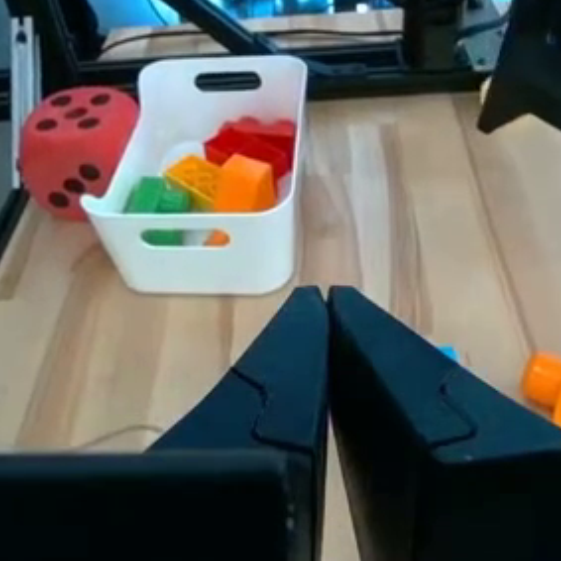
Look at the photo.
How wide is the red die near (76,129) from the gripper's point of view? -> about 7.7 centimeters
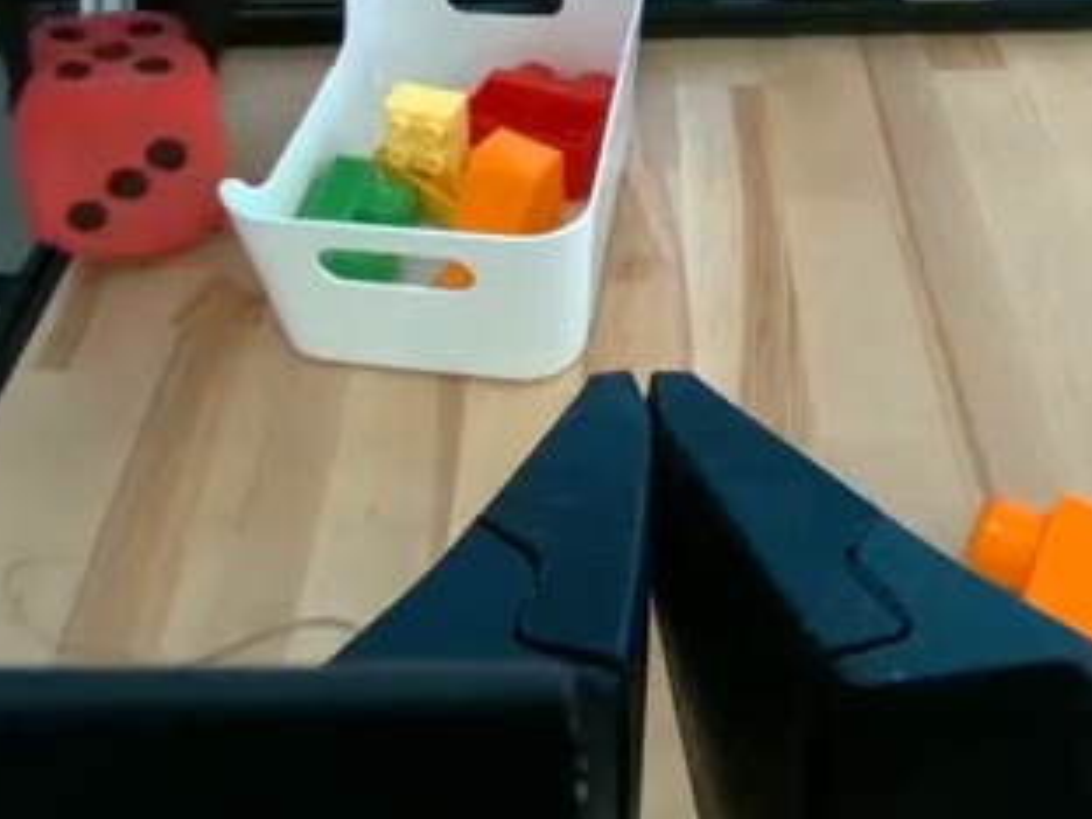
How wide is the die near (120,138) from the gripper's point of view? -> about 8.0 centimeters
